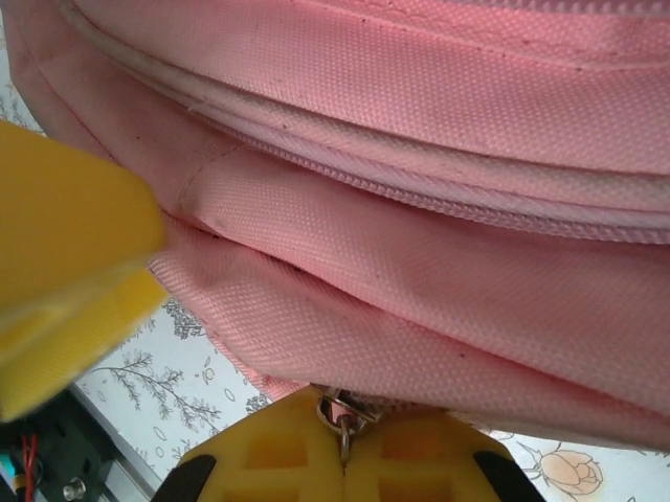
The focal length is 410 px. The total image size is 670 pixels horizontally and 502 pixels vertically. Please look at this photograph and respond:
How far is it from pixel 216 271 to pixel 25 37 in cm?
12.1

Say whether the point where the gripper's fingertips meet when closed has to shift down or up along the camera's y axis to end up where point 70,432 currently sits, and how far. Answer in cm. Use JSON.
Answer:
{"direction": "down", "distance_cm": 8.5}

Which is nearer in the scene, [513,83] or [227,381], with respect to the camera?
[513,83]

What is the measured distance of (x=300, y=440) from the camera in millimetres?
71

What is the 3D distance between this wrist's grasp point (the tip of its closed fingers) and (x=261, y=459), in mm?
26

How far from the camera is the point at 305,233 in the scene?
0.258 ft

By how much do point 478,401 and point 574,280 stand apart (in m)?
0.027

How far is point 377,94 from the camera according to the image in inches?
3.10

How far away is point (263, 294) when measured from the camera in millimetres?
78

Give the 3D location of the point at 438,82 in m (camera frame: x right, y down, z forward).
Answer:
(0.019, -0.032, 0.076)

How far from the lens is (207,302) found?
0.080 meters

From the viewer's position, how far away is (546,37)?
0.236 ft

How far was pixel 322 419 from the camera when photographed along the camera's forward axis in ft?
0.243

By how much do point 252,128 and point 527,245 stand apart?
0.062 metres

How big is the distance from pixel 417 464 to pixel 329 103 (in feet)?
0.218

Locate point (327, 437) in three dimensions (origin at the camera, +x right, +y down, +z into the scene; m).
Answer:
(-0.002, 0.032, 0.070)

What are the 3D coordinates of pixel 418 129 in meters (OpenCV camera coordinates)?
(0.015, -0.023, 0.076)

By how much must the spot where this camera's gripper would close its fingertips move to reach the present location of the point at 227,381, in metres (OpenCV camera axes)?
(-0.060, 0.034, 0.123)

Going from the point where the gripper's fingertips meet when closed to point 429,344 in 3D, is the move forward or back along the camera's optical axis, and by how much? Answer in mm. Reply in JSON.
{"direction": "back", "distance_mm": 23}

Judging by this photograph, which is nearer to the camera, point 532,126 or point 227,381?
point 532,126

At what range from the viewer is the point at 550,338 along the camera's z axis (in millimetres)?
65

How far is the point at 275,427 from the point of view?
72 millimetres

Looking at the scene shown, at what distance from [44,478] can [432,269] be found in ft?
1.126

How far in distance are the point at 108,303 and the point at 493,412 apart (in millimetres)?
109

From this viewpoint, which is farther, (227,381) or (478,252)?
(227,381)
